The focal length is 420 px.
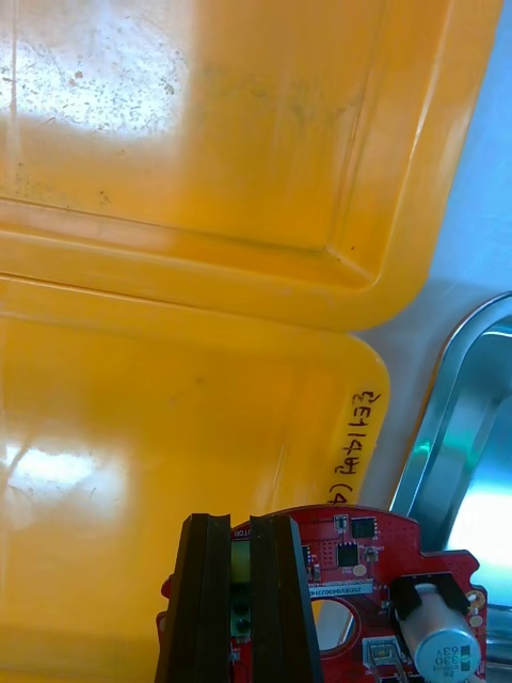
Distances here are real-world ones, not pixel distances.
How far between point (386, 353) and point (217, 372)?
9.0 cm

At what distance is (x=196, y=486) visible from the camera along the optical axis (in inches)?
9.41

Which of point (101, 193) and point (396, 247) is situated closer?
point (396, 247)

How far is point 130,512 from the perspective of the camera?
244mm

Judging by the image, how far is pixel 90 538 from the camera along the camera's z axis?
0.249 meters

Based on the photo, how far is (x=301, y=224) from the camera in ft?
0.650

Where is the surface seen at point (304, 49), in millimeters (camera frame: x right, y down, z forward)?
(25, -120, 176)

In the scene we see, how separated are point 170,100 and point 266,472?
19.4 centimetres

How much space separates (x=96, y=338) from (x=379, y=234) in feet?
0.476

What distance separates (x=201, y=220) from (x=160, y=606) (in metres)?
0.240

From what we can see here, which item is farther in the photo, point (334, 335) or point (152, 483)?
point (152, 483)

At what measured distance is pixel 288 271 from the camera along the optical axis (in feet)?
0.493

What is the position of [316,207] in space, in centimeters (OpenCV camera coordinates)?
(3.3, -5.8, 19.6)

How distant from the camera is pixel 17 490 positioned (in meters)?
0.239

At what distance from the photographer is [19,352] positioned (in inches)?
8.46

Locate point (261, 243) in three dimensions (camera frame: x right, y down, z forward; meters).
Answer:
(0.008, -0.042, 0.200)

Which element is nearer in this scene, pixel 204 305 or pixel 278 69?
pixel 204 305

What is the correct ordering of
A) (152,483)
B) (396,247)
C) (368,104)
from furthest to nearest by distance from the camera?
(152,483) > (368,104) > (396,247)

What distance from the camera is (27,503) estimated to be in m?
0.242

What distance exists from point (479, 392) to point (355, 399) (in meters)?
0.112

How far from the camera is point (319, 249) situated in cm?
20.1

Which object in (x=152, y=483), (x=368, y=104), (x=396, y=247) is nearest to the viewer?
(x=396, y=247)

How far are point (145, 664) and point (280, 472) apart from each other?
17.4 centimetres
